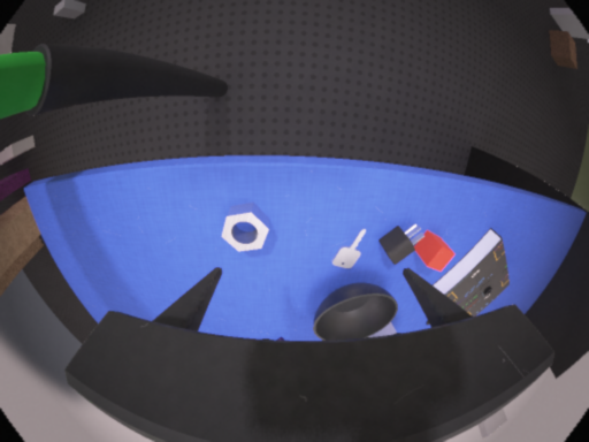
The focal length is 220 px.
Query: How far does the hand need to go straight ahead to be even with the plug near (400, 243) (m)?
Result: About 0.087 metres.
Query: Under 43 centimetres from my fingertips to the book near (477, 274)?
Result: Yes.
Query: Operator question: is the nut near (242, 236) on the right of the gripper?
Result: No.
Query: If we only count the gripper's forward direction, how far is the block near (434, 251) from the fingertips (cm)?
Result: About 9.0 centimetres.
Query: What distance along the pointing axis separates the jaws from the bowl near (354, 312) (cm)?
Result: About 12.6 centimetres.
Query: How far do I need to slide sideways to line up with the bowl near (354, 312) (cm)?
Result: Right: 7.5 centimetres.
